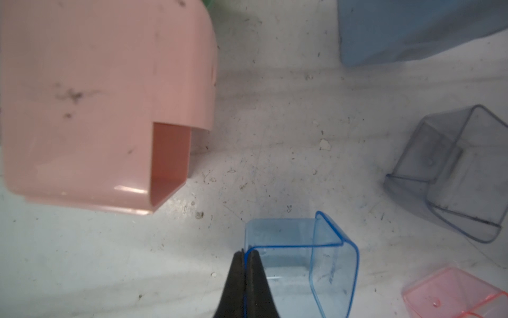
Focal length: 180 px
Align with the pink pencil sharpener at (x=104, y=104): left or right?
left
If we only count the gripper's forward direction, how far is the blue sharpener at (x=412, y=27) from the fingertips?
2.0 centimetres
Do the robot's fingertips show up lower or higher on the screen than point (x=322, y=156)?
lower
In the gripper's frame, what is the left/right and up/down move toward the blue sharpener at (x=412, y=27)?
6.3 centimetres to the right; 10.0 centimetres up
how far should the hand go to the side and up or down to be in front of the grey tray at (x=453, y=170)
15.0 centimetres to the right; 2.3 centimetres up
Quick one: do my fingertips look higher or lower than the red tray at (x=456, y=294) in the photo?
higher
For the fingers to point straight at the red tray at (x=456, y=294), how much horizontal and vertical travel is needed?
16.8 centimetres to the right; 6.6 centimetres down
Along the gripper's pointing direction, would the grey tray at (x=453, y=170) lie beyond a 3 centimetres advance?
yes
